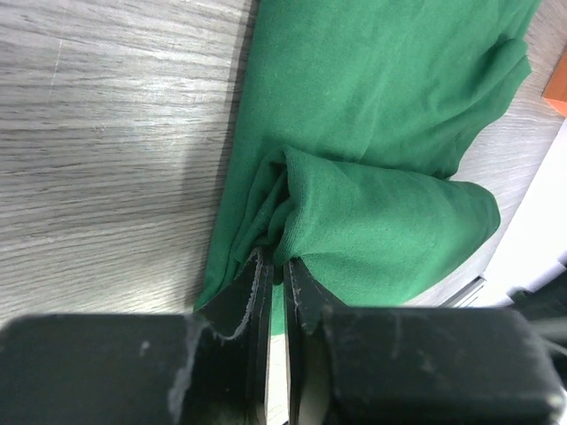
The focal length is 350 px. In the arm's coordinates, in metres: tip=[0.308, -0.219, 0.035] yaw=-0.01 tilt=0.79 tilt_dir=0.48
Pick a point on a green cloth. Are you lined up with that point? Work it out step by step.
Green cloth: pixel (368, 96)
Going straight down, the gripper lands at: (243, 233)
Offset right in the picture ≈ 0.063 m
Offset up in the picture ≈ 0.057 m
Picture right, in the arm's axes = (cos(yaw), sin(yaw)) = (cos(-0.01), sin(-0.01)) = (1.000, -0.010)
Picture up, in the arm's axes = (-sin(yaw), cos(yaw)) = (0.010, 1.000)
Move = offset right * picture right + offset up * picture up = 0.063 * (1.000, -0.010) + 0.057 * (0.010, 1.000) = (0.064, 0.056) m
Goal = tip + move = (0.308, -0.219) + (0.064, 0.056) = (0.372, -0.163) m
Length of the move = sqrt(0.064^2 + 0.056^2) = 0.085 m
Lined up (within 0.02 m)? 0.085 >= 0.02, so no
